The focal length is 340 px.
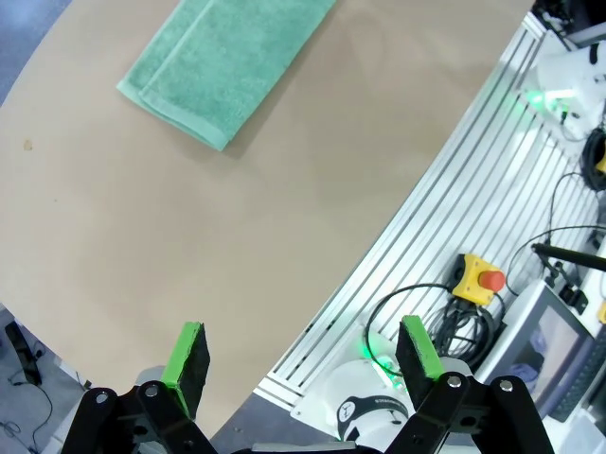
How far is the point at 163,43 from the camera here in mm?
390

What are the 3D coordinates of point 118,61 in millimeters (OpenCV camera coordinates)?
(-255, -238, 387)

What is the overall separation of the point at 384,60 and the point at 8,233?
2.050ft

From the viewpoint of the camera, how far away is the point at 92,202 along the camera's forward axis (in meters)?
0.41

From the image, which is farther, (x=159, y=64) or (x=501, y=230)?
(x=501, y=230)

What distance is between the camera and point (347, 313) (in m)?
0.62

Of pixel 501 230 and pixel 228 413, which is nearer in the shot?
pixel 228 413

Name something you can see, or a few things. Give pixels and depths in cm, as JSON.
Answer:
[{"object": "red button", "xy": [495, 281], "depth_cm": 53.3}]

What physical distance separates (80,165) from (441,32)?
560 millimetres

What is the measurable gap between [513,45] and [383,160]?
1.639 ft

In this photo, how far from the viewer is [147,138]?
40.9 cm

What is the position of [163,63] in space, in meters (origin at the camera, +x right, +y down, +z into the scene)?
(-0.185, -0.226, 0.393)

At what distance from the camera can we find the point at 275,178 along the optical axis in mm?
434

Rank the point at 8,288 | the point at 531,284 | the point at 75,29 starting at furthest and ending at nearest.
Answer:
the point at 531,284, the point at 8,288, the point at 75,29

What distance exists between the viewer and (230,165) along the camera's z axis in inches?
16.77

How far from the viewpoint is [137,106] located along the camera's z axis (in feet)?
1.32

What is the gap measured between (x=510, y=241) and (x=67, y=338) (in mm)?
847

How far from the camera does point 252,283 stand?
0.45m
